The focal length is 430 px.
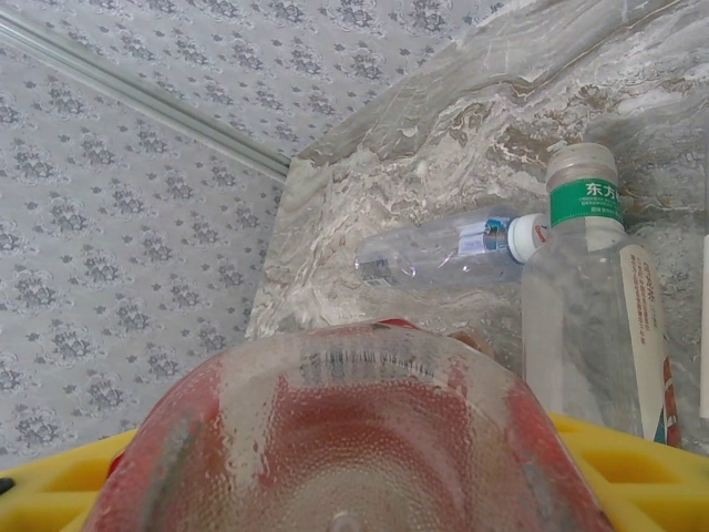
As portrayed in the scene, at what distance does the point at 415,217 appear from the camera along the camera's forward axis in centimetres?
44.6

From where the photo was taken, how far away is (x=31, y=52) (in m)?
0.638

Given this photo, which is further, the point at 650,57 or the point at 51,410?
the point at 51,410

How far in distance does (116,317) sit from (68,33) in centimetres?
42.7

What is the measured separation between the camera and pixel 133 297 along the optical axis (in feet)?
2.191

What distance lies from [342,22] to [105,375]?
0.587m

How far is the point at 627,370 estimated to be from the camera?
191 mm

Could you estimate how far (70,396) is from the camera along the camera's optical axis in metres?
0.598

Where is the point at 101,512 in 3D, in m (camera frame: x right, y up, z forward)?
(-0.033, -0.032, 0.056)

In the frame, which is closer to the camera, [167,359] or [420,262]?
[420,262]

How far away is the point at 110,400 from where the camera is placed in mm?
625

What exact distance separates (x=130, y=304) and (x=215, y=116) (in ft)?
1.155

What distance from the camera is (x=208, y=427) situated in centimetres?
6.4

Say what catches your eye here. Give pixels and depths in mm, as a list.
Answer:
- green-banded bottle [582, 323]: 210 mm

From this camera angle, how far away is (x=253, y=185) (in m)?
0.827

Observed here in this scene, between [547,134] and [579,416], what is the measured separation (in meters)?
0.236

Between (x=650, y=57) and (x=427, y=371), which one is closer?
(x=427, y=371)

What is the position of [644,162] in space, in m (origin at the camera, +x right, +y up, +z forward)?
(0.185, 0.067, 0.275)
